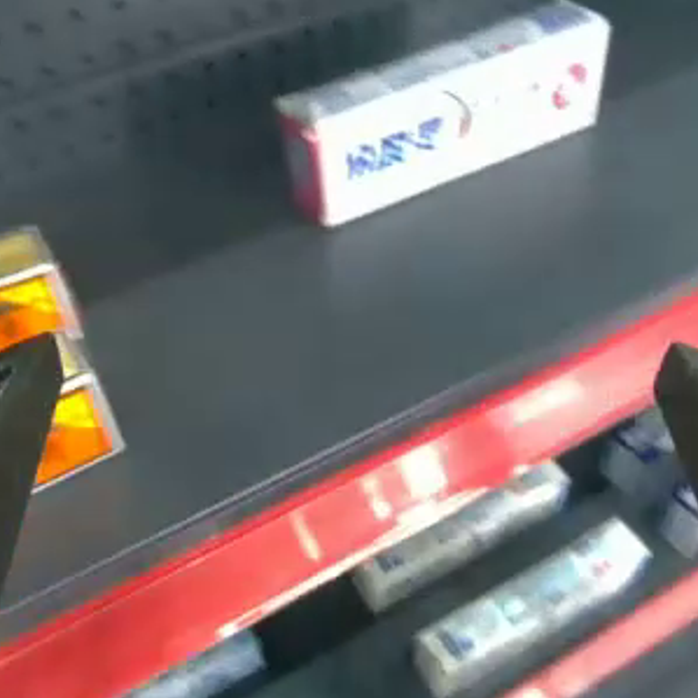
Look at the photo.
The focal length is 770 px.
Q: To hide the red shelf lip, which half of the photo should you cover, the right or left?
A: left
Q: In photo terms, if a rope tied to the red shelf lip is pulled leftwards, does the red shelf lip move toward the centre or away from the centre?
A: away from the centre
